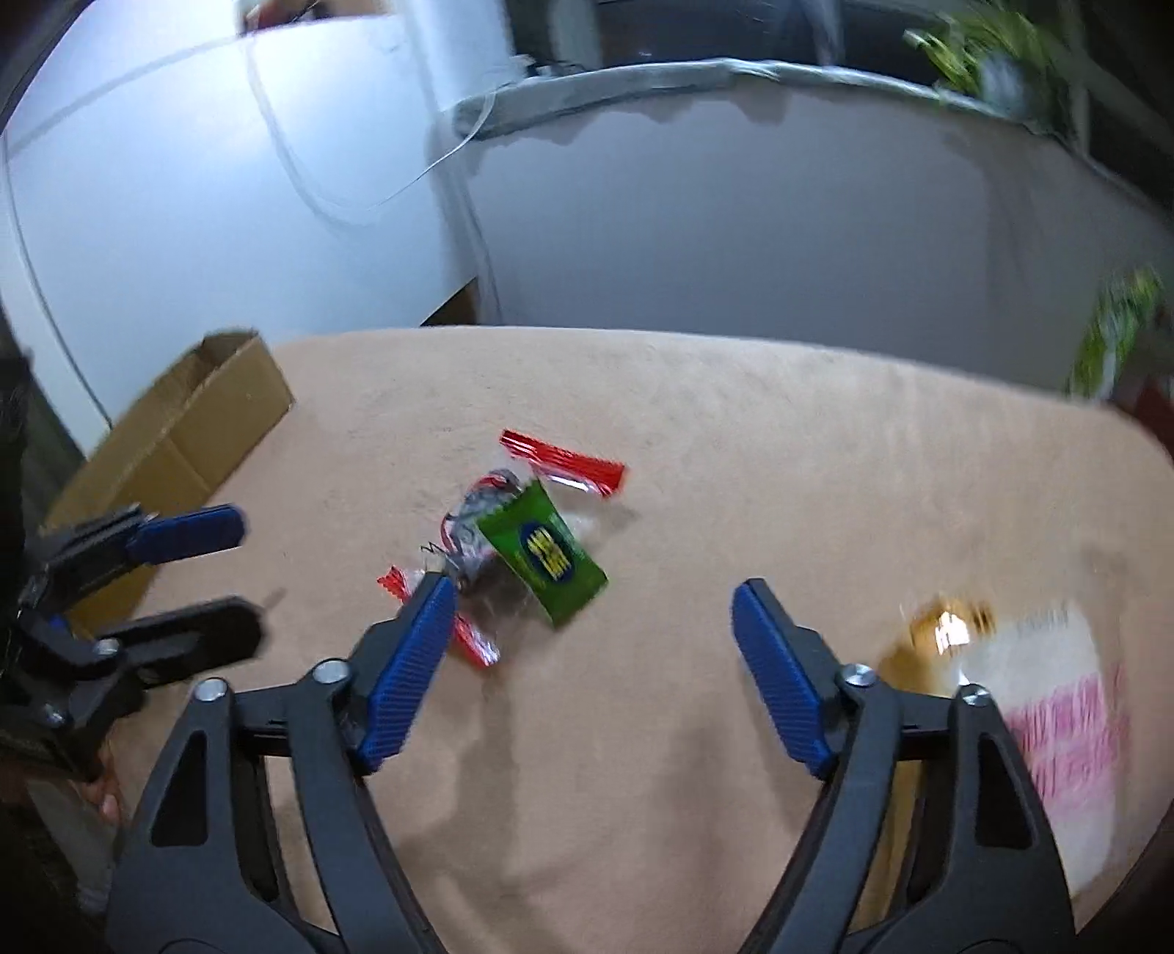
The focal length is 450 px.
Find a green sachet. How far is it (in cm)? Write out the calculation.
Position in the image: (527, 531)
Edge pixels: (517, 574), (572, 535)
Apparent size = √((572 - 517)² + (574 - 535)²) = 67 px
Actual size ≈ 2.2 cm
Distance = focal length · actual size / apparent size = 450 · 2.2 / 67 = 14.8 cm
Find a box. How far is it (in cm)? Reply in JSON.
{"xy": [202, 432], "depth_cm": 21.9}
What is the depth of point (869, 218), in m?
0.464
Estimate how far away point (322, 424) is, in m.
0.264
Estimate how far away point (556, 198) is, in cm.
61.3
